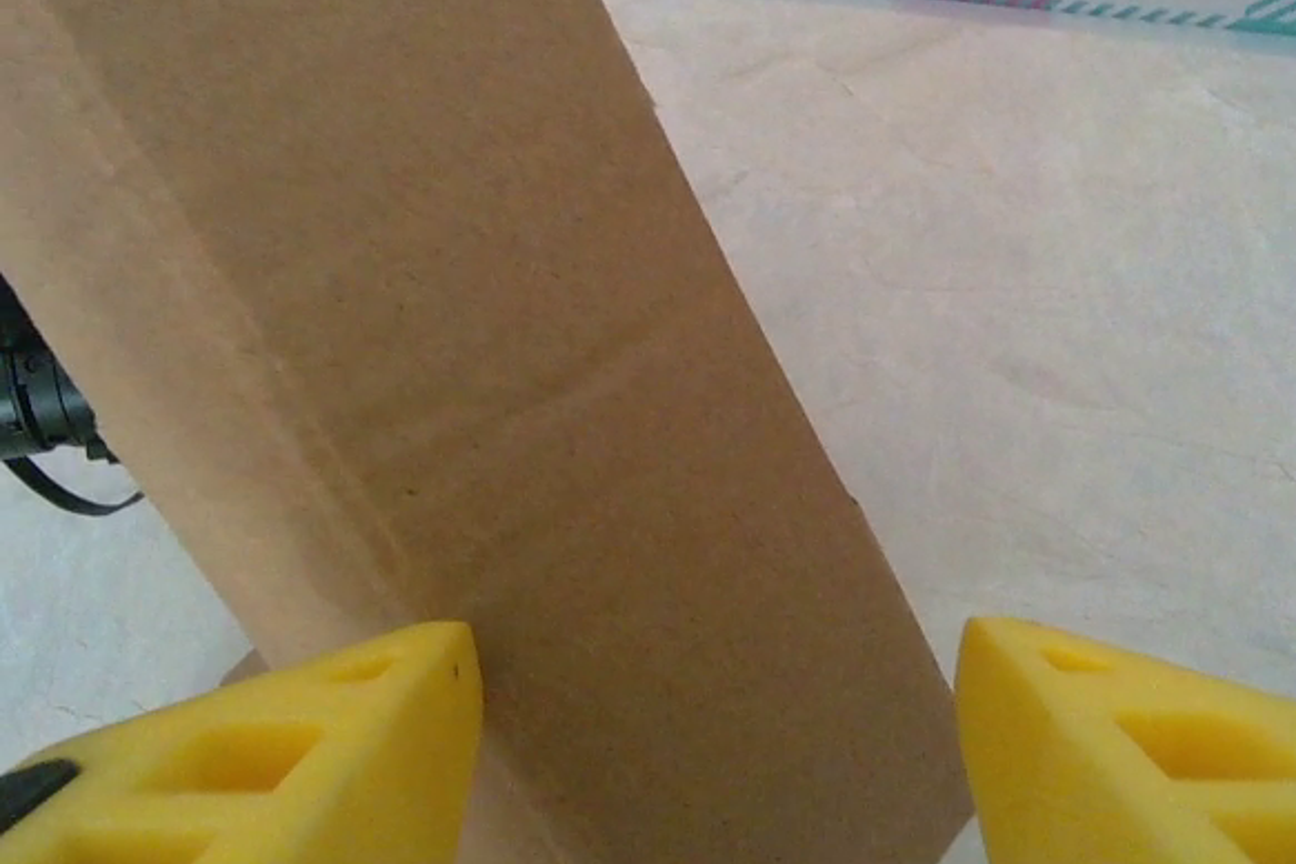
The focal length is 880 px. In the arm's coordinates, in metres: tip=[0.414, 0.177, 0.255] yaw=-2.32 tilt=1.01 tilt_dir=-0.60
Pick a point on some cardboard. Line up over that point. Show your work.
Cardboard: at (359, 243)
Where the gripper would land: (753, 694)
Error right in the image ~ -0.030 m
Error up in the image ~ 0.039 m
Image right, in the arm's axes = (cos(yaw), sin(yaw)) = (cos(-2.32), sin(-2.32)) = (-0.681, -0.732)
Image up, in the arm's axes = (-sin(yaw), cos(yaw)) = (0.732, -0.681)
Move = error right * image right + error up * image up = -0.030 * (-0.681, -0.732) + 0.039 * (0.732, -0.681) = (0.049, -0.005) m
Goal = tip + move = (0.414, 0.177) + (0.049, -0.005) = (0.463, 0.172) m
Distance to move = sqrt(0.049**2 + (-0.005)**2) = 0.049 m
Lined up before moving (within 0.02 m)? 0.049 >= 0.02, so no
